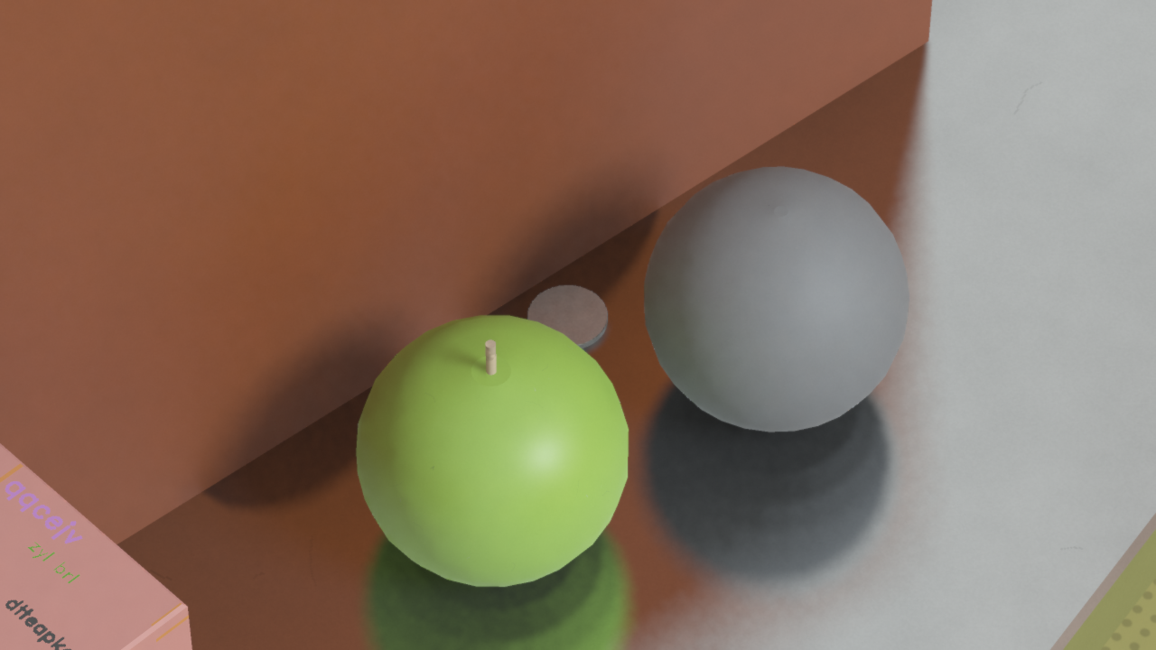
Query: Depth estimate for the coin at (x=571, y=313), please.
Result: The coin at (x=571, y=313) sits about 119.7 centimeters away.
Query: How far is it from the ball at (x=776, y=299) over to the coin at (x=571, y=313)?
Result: Estimated: 8.7 centimeters.
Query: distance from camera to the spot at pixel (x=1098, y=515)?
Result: Estimated at 115.7 centimeters.
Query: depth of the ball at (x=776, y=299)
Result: 112.6 centimeters from the camera.
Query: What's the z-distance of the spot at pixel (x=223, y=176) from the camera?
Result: Its depth is about 108.4 centimeters.
